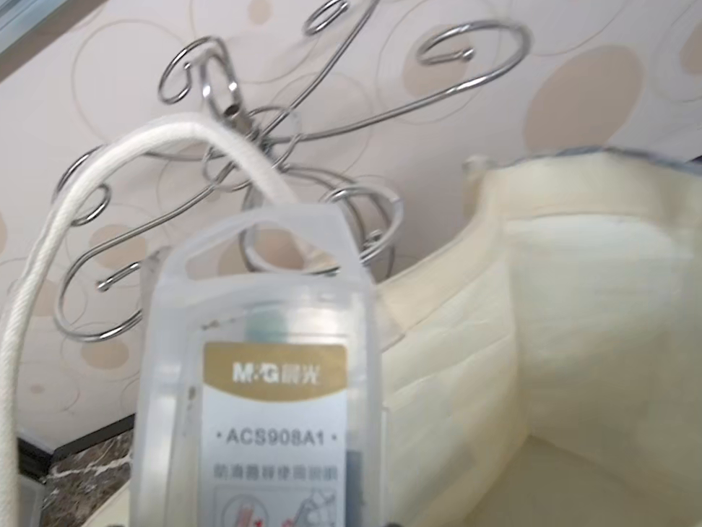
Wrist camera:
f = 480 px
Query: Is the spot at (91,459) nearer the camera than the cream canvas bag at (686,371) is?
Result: no
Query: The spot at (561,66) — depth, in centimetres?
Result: about 47.2 cm
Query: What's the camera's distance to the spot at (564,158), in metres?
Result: about 0.192 m
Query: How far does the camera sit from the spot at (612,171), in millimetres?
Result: about 190 mm
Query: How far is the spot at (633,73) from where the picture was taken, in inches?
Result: about 19.6 in
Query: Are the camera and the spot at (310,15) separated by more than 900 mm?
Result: no
